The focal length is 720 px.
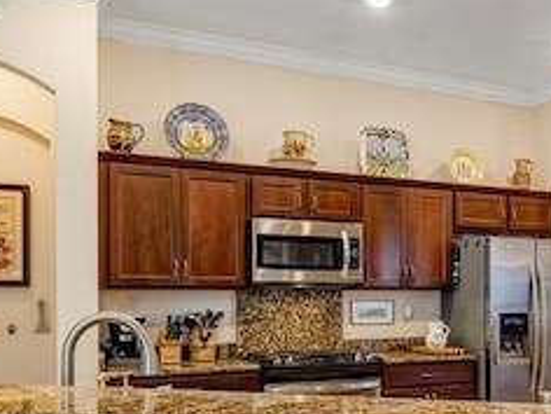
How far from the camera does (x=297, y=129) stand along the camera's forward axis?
17.2 feet

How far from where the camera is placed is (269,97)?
5.20 m

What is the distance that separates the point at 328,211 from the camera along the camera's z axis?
15.9ft

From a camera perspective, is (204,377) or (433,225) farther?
(433,225)

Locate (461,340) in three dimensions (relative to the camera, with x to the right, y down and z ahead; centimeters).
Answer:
(133, 95, 497)

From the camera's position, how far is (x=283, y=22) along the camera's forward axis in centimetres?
464

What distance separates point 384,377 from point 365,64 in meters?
2.25

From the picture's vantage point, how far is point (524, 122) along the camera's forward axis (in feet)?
18.9

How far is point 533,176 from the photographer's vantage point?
5575mm

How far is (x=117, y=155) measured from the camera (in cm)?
445

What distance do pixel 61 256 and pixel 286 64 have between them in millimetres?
2091

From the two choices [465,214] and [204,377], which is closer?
[204,377]

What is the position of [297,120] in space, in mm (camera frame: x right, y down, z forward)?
(188, -589, 5244)

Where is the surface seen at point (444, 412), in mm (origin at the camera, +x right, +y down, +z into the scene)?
(322, 393, 1316)

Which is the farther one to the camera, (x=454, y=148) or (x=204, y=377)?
(x=454, y=148)

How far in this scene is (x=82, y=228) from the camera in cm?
404

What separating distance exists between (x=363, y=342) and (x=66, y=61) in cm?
257

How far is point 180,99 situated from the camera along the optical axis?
5.01 meters

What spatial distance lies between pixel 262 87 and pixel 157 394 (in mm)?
3664

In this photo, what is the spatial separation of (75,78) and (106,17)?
0.80 meters

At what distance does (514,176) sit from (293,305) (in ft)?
6.61
